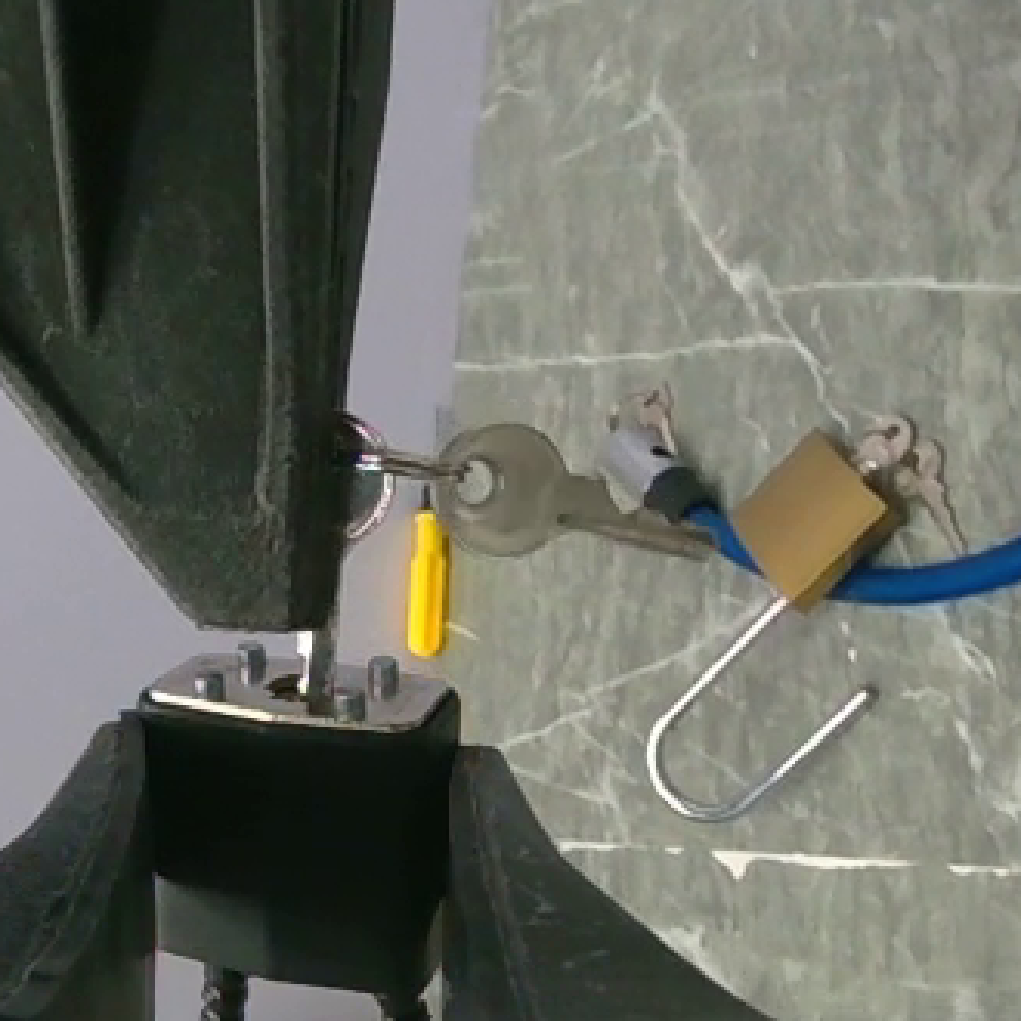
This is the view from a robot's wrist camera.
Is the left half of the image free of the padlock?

yes

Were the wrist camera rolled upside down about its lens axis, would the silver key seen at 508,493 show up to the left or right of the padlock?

right

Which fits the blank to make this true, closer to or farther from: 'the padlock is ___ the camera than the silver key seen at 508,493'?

farther from

